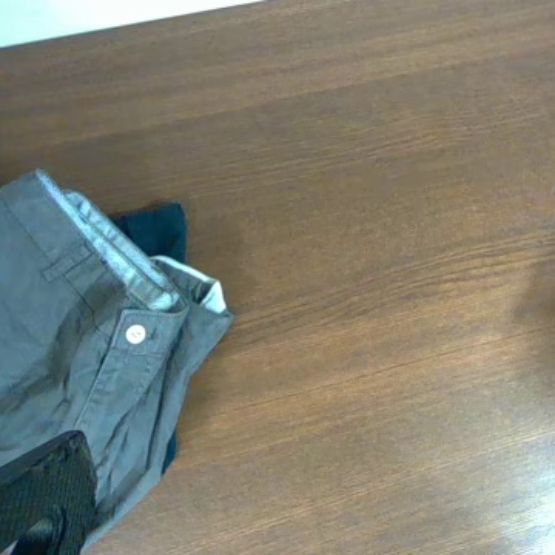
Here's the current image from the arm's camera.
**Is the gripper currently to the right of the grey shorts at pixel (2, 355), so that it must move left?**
Yep

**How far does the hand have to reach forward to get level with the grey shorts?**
26.9 centimeters

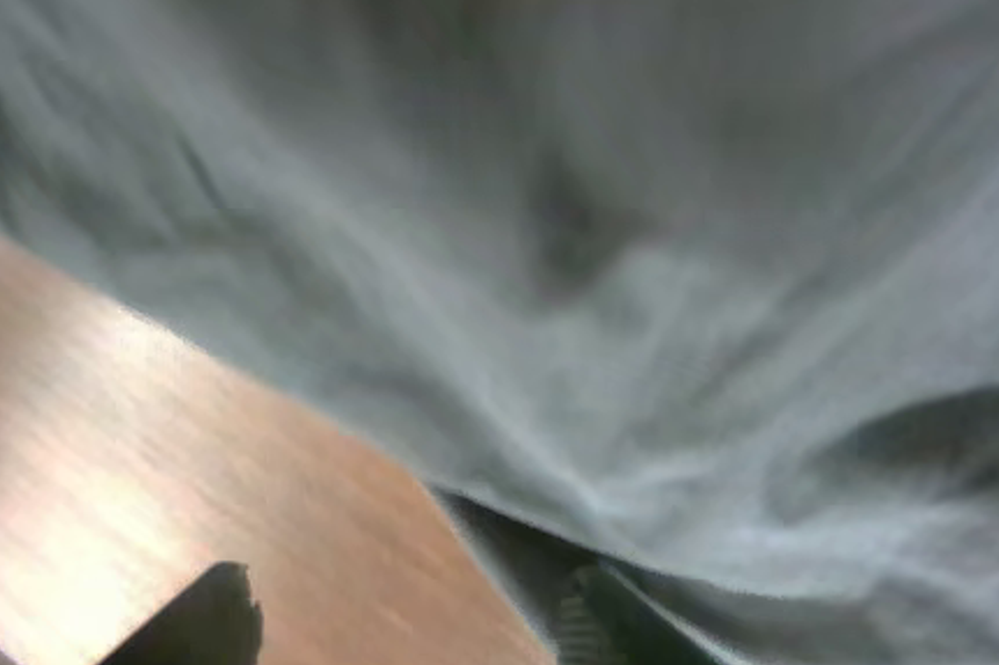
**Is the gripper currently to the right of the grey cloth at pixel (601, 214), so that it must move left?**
Nope

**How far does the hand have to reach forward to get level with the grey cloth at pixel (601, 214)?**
6.2 centimeters

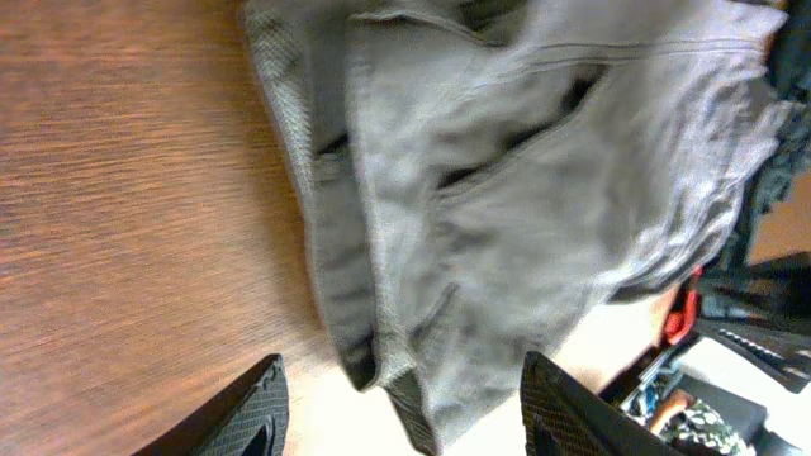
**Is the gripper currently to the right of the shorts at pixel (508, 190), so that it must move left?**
Nope

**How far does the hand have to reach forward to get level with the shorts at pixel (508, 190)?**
15.1 centimeters

